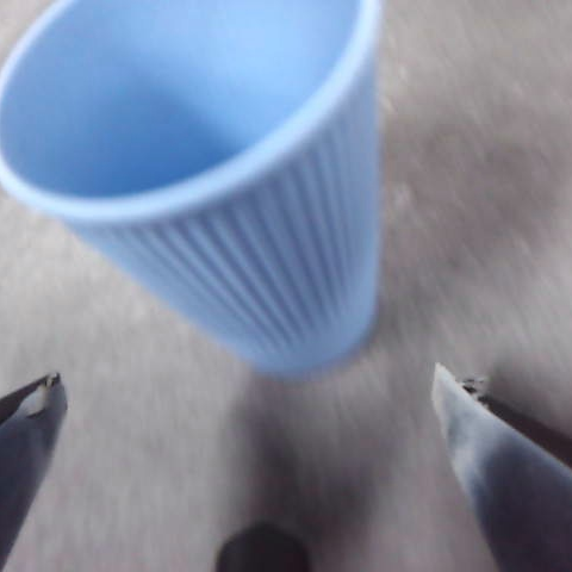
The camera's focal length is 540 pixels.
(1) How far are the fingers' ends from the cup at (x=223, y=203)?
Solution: 6.6 centimetres away.
